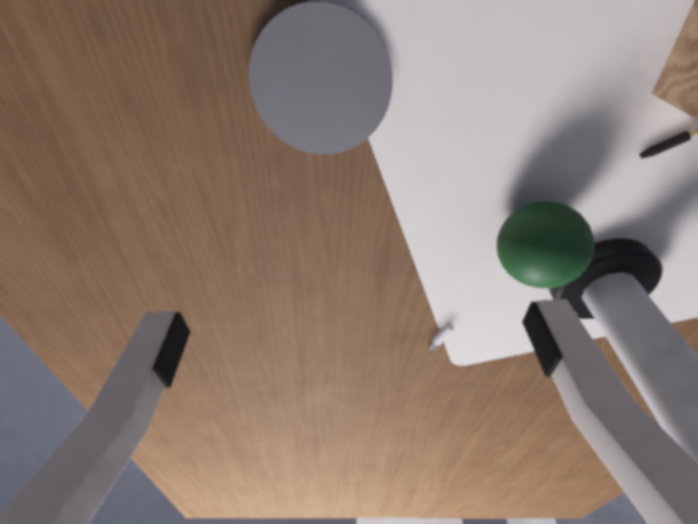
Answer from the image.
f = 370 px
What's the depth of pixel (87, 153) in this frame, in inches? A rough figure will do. Approx. 11 in.
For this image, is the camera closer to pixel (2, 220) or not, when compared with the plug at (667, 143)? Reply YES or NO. NO.
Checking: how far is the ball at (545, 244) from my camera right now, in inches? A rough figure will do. Approx. 10 in.
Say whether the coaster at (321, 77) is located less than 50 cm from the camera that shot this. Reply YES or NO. YES.
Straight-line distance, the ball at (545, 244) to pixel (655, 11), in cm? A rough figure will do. Approx. 14 cm.
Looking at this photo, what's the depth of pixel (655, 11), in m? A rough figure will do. Approx. 0.21 m.
